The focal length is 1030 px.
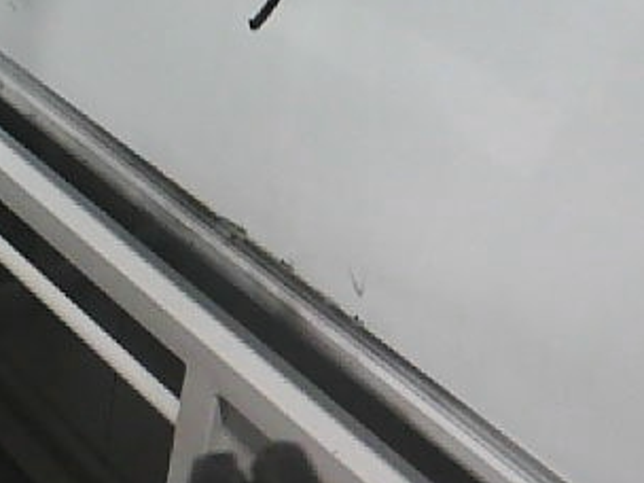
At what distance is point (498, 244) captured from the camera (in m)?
0.294

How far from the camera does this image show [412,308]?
1.065 ft

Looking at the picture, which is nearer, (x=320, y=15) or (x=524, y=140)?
(x=524, y=140)

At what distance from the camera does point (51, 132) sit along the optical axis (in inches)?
17.06

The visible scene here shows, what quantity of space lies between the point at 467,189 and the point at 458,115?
0.070 feet

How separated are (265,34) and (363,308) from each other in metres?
0.094

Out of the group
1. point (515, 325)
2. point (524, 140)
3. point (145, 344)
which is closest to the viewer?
point (524, 140)

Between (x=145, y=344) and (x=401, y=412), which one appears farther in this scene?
(x=145, y=344)

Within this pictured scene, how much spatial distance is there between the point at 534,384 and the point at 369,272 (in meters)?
0.063

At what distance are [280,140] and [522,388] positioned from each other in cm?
11.0

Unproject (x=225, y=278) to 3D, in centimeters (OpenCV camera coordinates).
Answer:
(-3.6, 1.4, 38.2)

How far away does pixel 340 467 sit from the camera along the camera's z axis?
368 millimetres

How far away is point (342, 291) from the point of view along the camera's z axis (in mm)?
344

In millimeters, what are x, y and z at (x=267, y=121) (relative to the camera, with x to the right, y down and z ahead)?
(-18, -40, 342)

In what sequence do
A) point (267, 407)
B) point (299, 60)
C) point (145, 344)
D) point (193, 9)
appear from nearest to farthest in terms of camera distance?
point (299, 60)
point (193, 9)
point (267, 407)
point (145, 344)

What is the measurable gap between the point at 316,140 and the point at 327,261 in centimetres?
4.2

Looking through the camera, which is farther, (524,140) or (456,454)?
(456,454)

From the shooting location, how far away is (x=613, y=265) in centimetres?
27.2

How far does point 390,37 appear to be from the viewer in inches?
11.71

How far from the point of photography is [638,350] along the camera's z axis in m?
0.275

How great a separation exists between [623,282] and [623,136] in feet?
0.126

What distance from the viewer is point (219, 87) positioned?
0.354 metres

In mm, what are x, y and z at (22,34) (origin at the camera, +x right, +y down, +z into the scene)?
(-126, -87, 432)
